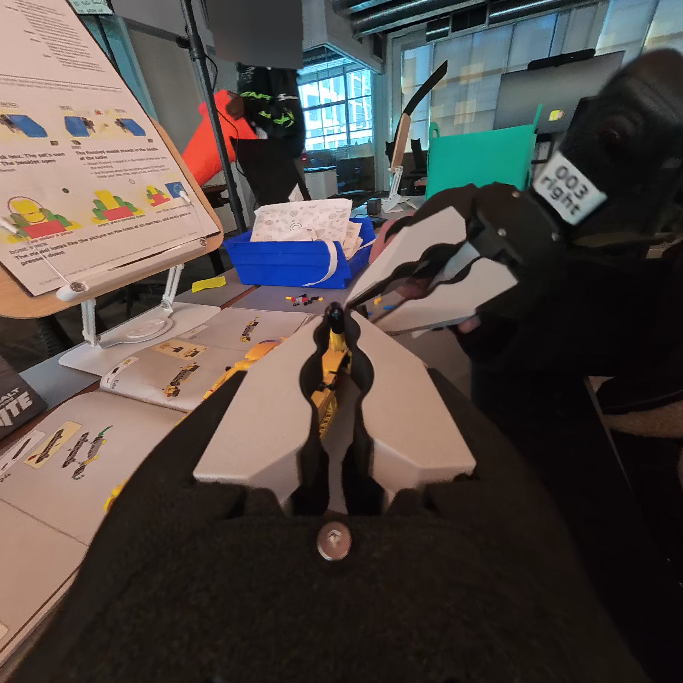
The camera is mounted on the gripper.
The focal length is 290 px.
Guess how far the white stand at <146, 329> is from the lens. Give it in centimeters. 51 cm
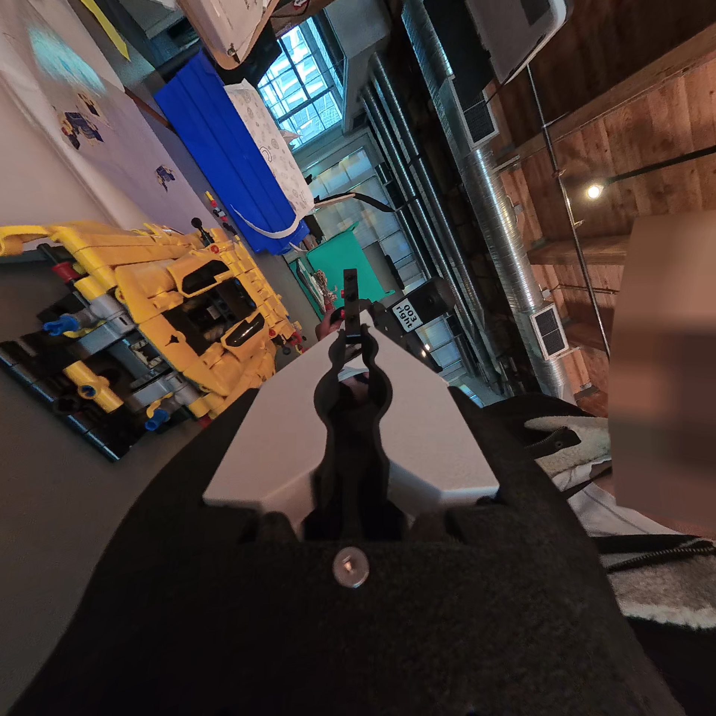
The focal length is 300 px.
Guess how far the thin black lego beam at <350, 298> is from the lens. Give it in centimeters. 16 cm
